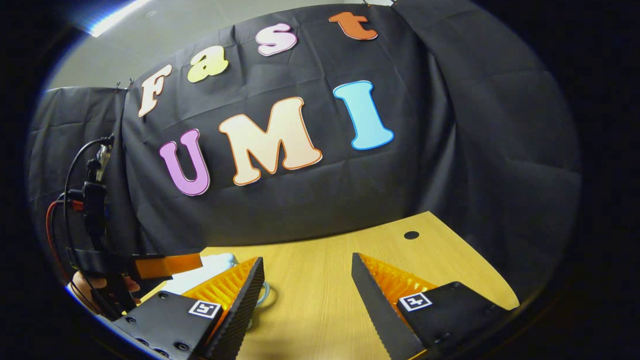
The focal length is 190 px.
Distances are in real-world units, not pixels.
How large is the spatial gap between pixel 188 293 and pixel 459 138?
973mm

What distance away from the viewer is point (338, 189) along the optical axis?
703mm

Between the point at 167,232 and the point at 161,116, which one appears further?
the point at 167,232

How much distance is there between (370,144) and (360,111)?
0.499 feet

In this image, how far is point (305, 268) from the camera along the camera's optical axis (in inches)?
22.40

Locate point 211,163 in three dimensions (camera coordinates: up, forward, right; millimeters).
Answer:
(75, 670, -442)

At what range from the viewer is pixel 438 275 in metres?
0.361

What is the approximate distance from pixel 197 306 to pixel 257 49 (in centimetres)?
100.2

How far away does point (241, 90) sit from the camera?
0.657 m

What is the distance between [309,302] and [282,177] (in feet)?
1.617

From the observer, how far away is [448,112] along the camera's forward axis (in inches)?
25.68

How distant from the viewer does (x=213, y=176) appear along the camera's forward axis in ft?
2.227

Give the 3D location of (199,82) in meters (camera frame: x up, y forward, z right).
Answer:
(0.532, 0.634, -0.560)

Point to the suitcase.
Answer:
(205, 268)

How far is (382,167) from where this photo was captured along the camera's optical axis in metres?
0.687

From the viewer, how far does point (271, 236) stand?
751 mm
